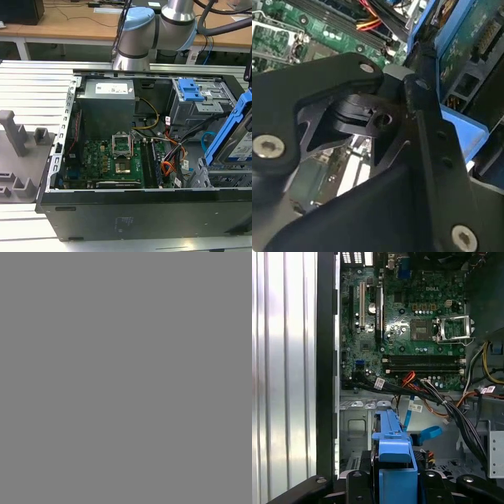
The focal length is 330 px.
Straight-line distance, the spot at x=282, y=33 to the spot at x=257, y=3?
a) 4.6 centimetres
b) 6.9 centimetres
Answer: a
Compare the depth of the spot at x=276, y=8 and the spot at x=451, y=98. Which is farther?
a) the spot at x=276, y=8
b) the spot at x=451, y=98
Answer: a
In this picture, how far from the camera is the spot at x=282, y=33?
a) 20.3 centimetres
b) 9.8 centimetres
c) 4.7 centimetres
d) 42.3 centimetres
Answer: d
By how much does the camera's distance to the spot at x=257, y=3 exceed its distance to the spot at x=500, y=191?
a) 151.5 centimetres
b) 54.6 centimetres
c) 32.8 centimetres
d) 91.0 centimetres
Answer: c
